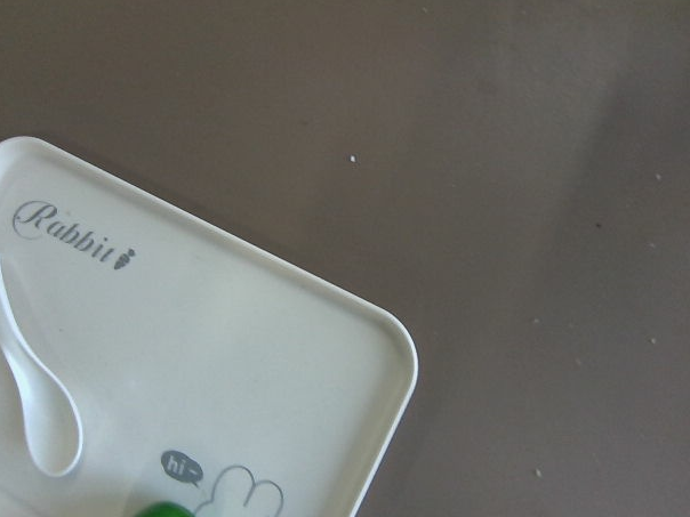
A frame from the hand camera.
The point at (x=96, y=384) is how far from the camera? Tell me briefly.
32.6cm or so.
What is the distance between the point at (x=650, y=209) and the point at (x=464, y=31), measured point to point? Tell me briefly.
Approximately 15.2cm.
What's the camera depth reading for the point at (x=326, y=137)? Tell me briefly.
Looks like 32.6cm.
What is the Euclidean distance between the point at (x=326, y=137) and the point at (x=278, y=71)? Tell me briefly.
Approximately 5.3cm.
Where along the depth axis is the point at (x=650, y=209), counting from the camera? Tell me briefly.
30.3cm or so.
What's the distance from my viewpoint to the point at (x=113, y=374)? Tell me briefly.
I'd estimate 32.5cm.
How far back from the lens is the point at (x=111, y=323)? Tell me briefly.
Its depth is about 32.9cm.
